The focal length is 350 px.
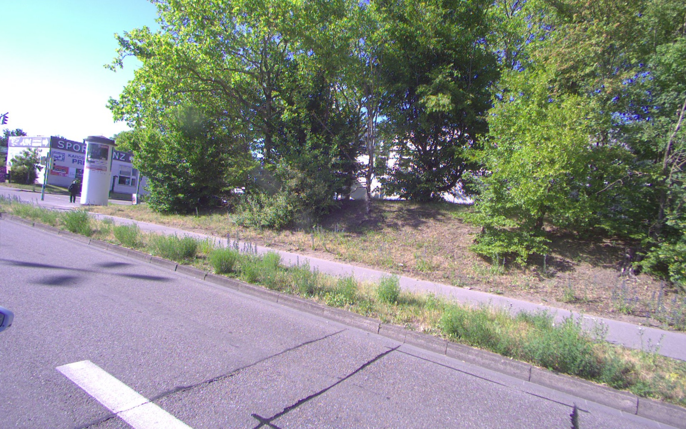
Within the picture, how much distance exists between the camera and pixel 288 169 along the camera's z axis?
14.6m

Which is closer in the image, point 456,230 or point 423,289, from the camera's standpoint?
point 423,289

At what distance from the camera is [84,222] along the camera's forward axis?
11.0 meters

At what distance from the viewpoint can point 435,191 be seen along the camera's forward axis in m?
15.1

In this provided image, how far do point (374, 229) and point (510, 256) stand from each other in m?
4.72

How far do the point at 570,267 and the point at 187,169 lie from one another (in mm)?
15344

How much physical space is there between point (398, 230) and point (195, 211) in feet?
34.7

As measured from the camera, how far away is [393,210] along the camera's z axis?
1463 cm

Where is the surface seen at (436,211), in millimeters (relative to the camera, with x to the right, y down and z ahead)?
(3680, -507, 14105)

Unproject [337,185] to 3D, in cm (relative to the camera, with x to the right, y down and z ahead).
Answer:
(-30, -159, 1487)

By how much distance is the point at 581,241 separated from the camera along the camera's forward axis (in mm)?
10519

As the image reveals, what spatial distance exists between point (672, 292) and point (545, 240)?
2.71m

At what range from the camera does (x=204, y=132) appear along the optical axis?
17.9 m

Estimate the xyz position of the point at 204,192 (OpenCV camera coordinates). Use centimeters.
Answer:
(-664, -146, 1676)

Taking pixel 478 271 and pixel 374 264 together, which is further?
pixel 374 264

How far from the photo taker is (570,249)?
10.1 m

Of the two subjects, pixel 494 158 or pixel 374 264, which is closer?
pixel 374 264

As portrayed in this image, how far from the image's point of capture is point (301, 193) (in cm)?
1461

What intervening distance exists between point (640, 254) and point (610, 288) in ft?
3.17

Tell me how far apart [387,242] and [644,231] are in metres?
6.82

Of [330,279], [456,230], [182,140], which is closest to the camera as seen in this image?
[330,279]

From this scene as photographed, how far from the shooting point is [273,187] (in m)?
15.3

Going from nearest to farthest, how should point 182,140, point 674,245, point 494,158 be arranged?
point 674,245 < point 494,158 < point 182,140
